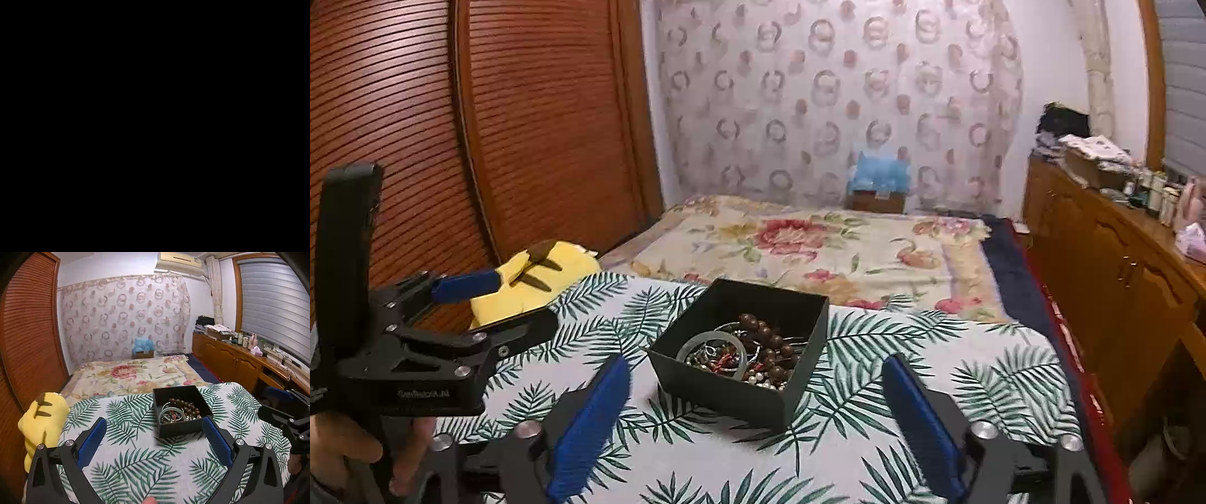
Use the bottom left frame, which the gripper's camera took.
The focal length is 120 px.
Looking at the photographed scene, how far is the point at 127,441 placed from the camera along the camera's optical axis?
0.253 metres

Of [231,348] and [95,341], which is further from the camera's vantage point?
[95,341]

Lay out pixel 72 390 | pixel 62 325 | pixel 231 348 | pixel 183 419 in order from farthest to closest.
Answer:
pixel 62 325, pixel 231 348, pixel 72 390, pixel 183 419

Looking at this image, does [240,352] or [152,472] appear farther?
[240,352]

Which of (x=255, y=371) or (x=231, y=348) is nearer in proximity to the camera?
(x=255, y=371)

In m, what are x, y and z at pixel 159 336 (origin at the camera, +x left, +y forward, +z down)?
(-0.082, 2.035, -0.858)

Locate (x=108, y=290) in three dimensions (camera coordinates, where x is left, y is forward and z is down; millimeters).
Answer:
(763, 1400, -1536)

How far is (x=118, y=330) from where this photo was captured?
181.8 cm

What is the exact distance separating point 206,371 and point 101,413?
1.103m

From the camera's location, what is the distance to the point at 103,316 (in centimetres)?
162.3

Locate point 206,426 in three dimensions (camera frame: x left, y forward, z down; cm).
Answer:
(-4.9, 10.2, 4.1)

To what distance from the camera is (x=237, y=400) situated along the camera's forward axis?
355 mm

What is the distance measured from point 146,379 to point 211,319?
1.779 m

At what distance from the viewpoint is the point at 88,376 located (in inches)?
41.71

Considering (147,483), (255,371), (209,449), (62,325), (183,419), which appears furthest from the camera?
(62,325)

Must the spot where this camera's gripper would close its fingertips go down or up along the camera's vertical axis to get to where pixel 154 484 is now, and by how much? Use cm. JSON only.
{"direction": "down", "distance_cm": 15.7}

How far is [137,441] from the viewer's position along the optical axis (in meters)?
0.255

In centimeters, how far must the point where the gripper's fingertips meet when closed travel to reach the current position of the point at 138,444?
16.2

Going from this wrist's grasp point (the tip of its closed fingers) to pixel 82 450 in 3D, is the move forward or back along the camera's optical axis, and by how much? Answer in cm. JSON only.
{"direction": "back", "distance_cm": 6.9}

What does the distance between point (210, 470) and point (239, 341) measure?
6.197ft

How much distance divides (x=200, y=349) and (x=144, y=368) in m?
1.305

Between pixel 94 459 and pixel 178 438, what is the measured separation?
204mm

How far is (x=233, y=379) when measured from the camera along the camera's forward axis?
4.396ft

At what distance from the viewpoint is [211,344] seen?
1697 mm

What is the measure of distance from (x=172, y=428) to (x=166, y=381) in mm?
776

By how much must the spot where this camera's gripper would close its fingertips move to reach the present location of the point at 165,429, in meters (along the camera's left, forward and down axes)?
(-0.023, 0.110, 0.062)

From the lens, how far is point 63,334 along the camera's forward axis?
151.4cm
